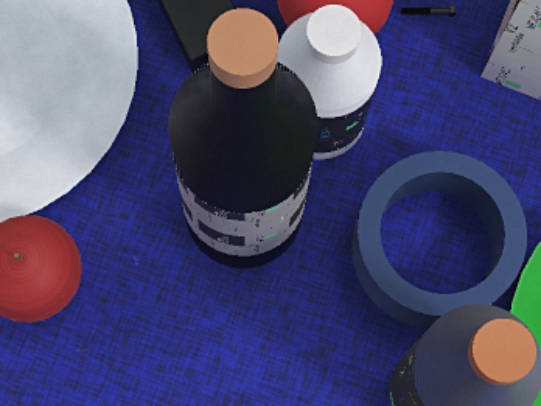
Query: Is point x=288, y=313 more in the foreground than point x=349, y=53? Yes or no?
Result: No.
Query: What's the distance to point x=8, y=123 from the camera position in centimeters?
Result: 84.2
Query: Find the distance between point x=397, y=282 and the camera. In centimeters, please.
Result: 77.6
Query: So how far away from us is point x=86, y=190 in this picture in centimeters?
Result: 83.6
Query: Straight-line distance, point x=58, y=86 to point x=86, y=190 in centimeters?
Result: 7.3
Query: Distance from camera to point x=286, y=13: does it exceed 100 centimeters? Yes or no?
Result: No.
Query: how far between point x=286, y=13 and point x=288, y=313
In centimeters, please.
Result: 19.1
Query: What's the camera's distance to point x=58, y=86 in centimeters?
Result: 84.9
